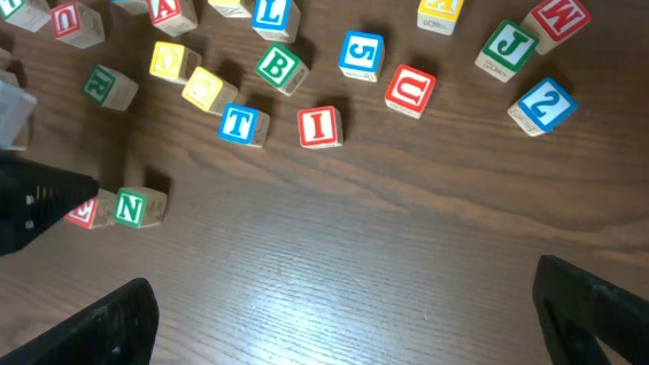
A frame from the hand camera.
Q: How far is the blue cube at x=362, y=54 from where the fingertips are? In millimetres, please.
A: 229 millimeters.
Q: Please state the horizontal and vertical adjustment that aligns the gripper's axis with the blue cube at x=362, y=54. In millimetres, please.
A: 22 millimeters to the right, 27 millimeters up.
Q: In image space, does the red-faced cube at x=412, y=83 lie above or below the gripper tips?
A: Above.
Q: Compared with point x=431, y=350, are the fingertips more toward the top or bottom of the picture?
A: Top.
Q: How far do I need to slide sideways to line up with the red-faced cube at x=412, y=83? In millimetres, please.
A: 60 millimeters to the right.
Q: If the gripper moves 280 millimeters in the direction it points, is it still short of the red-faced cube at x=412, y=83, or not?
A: No.
